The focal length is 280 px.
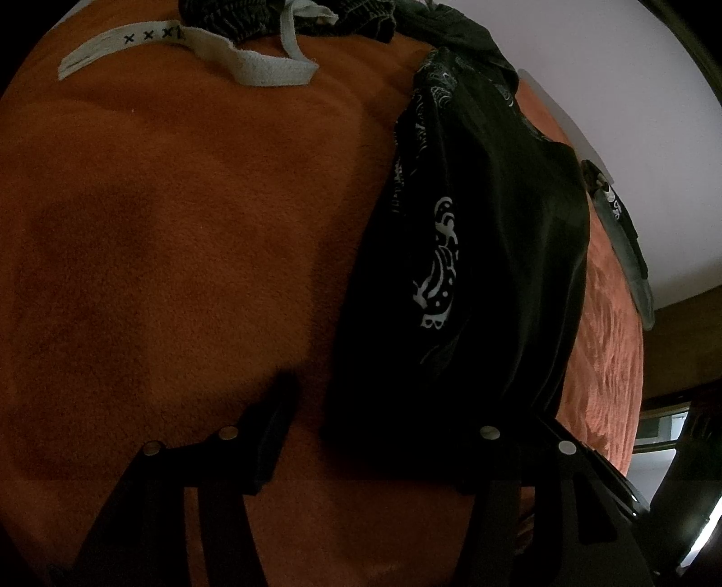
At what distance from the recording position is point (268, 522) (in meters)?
0.097

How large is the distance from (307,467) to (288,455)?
11 millimetres

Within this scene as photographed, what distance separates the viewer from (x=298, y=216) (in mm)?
140

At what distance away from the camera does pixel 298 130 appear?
0.504 ft

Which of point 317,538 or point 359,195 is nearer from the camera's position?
point 317,538

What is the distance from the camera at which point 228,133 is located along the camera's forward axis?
13.3 cm

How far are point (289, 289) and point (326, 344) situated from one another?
3.1cm

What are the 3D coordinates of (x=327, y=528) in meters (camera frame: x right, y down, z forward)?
(-0.015, 0.109, 0.107)

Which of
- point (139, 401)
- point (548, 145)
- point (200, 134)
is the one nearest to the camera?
point (139, 401)

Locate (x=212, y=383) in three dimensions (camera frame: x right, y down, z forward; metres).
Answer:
(-0.062, 0.032, 0.105)

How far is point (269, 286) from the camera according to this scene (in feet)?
0.412

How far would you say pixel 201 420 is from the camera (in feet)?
0.326

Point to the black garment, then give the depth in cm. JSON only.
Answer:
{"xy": [497, 271], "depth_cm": 13.6}

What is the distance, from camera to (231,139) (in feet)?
0.436

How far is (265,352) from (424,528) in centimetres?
13.9

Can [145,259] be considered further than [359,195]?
No

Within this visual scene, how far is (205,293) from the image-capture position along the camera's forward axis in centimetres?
11.3

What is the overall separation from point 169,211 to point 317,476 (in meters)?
0.147
